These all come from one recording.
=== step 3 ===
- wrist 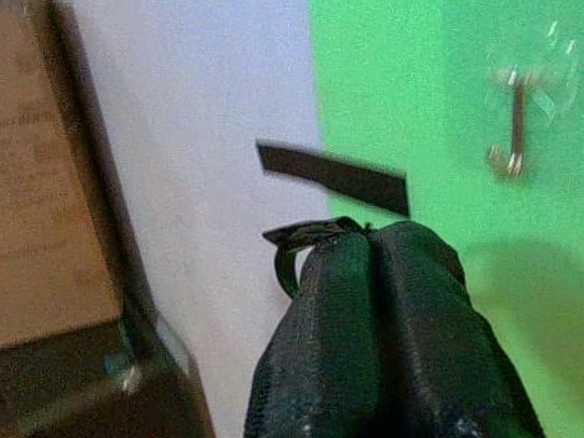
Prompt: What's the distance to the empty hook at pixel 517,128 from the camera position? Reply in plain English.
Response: Depth: 0.121 m.

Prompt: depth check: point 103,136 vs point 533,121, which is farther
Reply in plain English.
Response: My answer is point 103,136.

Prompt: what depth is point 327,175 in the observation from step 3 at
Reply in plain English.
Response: Roughly 0.214 m.

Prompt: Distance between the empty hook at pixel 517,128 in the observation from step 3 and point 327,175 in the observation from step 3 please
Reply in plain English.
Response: About 0.102 m, straight-line.

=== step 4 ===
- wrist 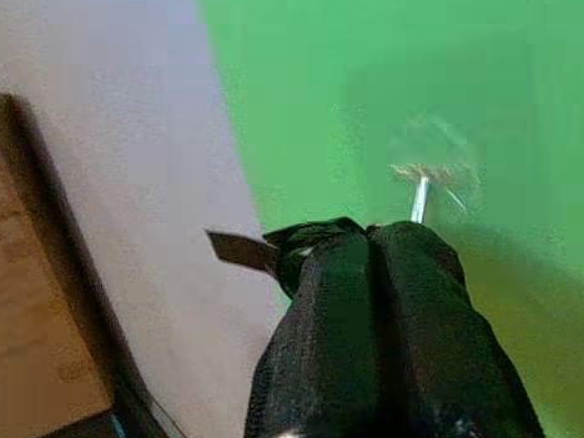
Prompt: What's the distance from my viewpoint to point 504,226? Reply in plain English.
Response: Estimated at 0.105 m.

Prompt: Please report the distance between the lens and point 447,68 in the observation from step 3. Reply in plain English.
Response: Its depth is about 0.136 m.

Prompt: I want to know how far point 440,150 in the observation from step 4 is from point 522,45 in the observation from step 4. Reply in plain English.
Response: They're about 0.031 m apart.

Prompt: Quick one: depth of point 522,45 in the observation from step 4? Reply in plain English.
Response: Looks like 0.087 m.

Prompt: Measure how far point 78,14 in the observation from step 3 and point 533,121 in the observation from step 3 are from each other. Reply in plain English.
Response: About 0.577 m apart.

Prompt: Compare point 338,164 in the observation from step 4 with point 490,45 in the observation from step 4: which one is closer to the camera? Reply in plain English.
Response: It looks like point 490,45 in the observation from step 4 is nearer.

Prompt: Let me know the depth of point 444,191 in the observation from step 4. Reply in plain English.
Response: That's 0.116 m.

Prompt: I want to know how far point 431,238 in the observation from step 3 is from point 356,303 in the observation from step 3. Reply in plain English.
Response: approx 0.029 m

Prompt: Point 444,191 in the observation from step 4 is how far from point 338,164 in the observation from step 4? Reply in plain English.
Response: It's about 0.038 m.

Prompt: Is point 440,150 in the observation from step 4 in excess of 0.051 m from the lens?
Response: yep

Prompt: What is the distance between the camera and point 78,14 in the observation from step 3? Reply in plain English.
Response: I'd estimate 0.569 m.

